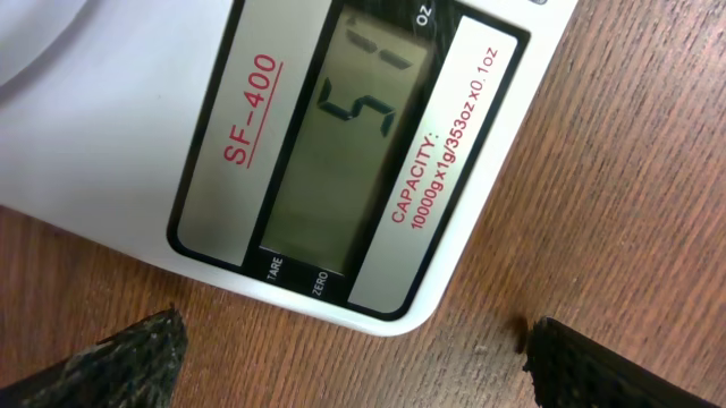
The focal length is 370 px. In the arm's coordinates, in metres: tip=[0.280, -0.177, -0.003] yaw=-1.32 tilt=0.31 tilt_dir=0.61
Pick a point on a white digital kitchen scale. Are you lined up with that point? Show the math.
White digital kitchen scale: at (268, 151)
Where the gripper would land: (363, 322)
Offset right in the image ≈ -0.017 m
Offset up in the image ≈ 0.047 m
Image right, in the arm's axes = (cos(yaw), sin(yaw)) = (cos(-1.32), sin(-1.32)) = (0.248, -0.969)
Image up, in the arm's axes = (-sin(yaw), cos(yaw)) = (0.969, 0.248)
Move = offset right * image right + offset up * image up = -0.017 * (0.248, -0.969) + 0.047 * (0.969, 0.248) = (0.041, 0.028) m
Target = tip + move = (0.280, -0.177) + (0.041, 0.028) = (0.321, -0.149) m
Distance to move = sqrt(0.041^2 + 0.028^2) = 0.050 m
Lined up (within 0.02 m)? 0.050 >= 0.02, so no
